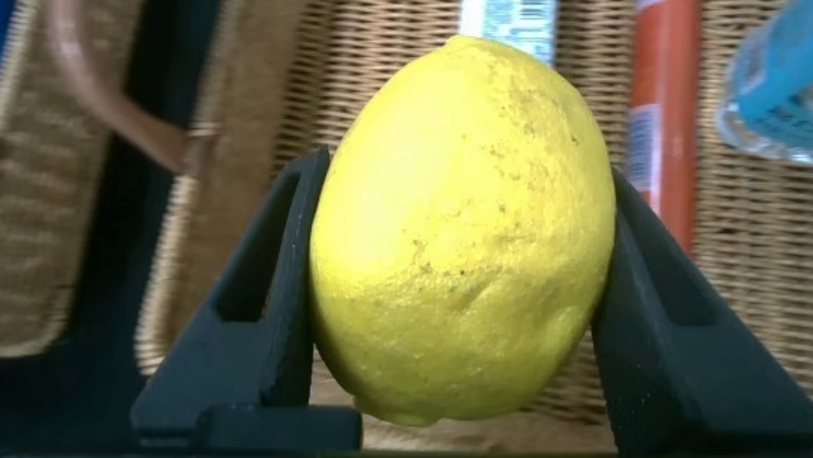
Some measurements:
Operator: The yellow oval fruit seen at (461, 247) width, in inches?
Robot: about 2.4 inches
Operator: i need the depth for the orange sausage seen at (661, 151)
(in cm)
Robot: about 21.4 centimetres
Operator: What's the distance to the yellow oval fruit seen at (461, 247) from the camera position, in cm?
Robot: about 9.0 centimetres
